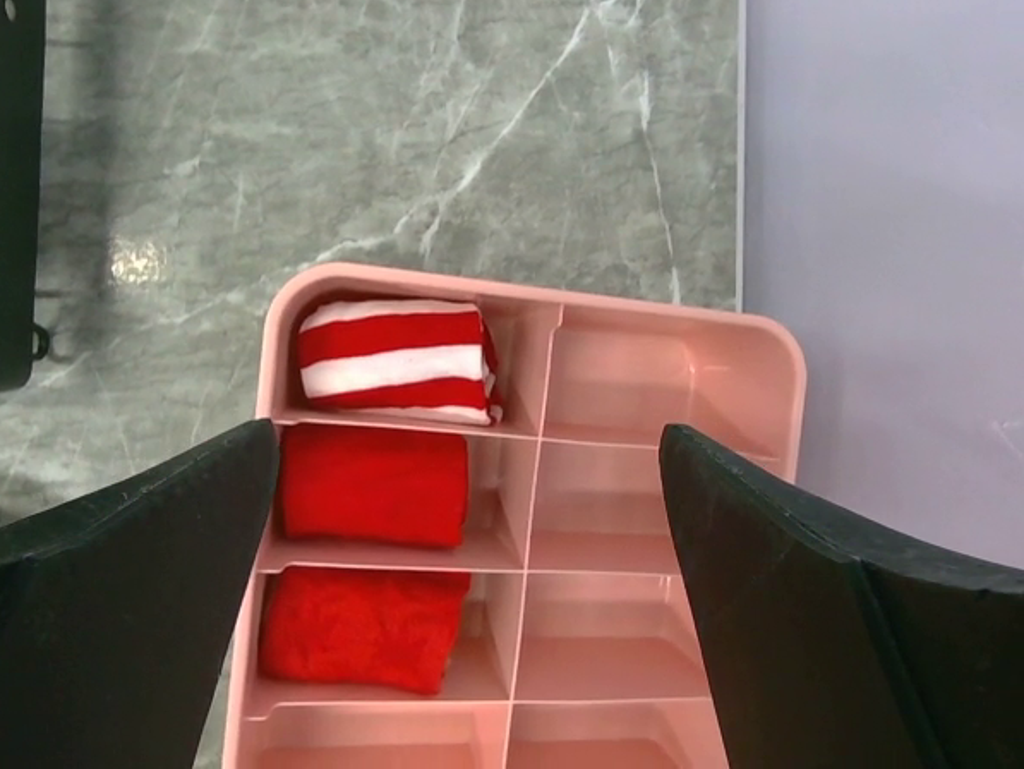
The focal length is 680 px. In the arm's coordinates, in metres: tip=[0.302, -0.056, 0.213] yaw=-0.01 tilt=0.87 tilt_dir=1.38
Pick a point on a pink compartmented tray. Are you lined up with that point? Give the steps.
Pink compartmented tray: pixel (575, 670)
Going straight down, the gripper lands at: (412, 389)
Offset right in the image ≈ 0.082 m
Offset up in the image ≈ -0.142 m
Image right, in the arm's axes = (cos(yaw), sin(yaw)) = (cos(-0.01), sin(-0.01)) = (1.000, -0.010)
Image up, in the arm's axes = (-sin(yaw), cos(yaw)) = (0.010, 1.000)
Move = offset right · image right + offset up · image up = 0.082 · (1.000, -0.010) + (-0.142) · (0.010, 1.000) = (0.081, -0.143) m
Target = tip + move = (0.302, -0.056) + (0.081, -0.143) = (0.383, -0.199) m
Length of the move = √(0.081² + (-0.143)²) = 0.164 m
Lined up (within 0.02 m)? 0.164 ≥ 0.02, so no
